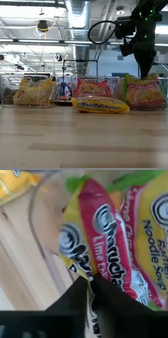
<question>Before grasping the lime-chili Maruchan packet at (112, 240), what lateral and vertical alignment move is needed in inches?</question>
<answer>Move the gripper 0.5 inches right and 1.2 inches up.</answer>
